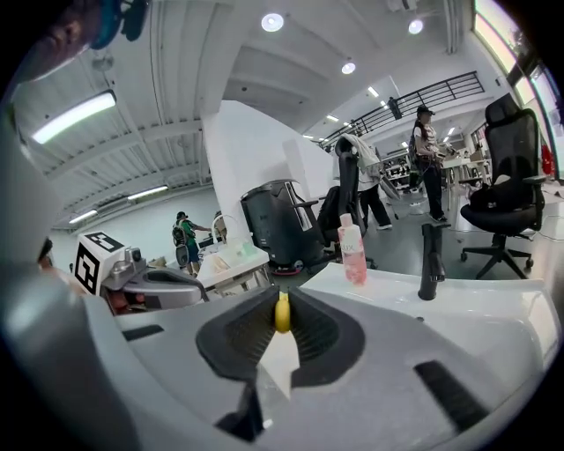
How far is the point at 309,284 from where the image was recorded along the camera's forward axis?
1.401ft

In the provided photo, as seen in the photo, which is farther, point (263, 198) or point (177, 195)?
point (177, 195)

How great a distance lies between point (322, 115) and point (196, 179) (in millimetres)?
5827

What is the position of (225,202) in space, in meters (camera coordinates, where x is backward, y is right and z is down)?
(-1.552, -0.757, -0.222)

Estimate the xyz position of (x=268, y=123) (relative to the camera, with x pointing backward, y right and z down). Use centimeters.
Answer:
(-286.0, -44.1, -240.4)

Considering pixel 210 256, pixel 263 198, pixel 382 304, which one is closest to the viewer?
pixel 382 304

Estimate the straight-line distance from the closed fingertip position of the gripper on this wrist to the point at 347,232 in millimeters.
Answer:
281

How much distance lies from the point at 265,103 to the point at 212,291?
6.313 meters

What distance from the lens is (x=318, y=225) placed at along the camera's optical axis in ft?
3.407

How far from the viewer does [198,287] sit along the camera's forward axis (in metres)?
0.144

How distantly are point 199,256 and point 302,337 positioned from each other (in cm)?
179.4

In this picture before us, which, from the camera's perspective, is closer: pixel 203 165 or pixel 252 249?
pixel 252 249

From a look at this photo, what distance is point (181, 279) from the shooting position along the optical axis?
0.506ft

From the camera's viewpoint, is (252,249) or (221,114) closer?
(252,249)

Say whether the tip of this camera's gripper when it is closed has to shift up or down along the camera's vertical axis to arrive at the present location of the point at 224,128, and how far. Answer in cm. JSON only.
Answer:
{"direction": "up", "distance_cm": 132.5}

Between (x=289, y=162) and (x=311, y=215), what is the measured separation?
162.9 cm

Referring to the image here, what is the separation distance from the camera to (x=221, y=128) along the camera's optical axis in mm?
1498

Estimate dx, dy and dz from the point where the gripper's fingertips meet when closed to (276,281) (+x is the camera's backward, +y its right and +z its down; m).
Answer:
(-1.237, -0.097, 0.611)

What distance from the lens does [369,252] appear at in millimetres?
1397

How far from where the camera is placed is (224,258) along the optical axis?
3.410 ft

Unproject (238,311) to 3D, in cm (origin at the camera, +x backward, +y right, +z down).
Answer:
(-6.2, -2.6, 5.0)

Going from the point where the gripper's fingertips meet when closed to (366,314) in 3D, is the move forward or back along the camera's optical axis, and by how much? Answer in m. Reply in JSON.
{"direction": "back", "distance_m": 0.055}

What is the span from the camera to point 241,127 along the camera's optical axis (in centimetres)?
239.5

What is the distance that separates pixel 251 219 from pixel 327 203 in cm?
95.2

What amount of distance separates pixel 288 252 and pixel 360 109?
6376mm

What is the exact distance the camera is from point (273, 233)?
4.650 ft

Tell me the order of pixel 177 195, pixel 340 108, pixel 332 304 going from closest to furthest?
1. pixel 332 304
2. pixel 177 195
3. pixel 340 108
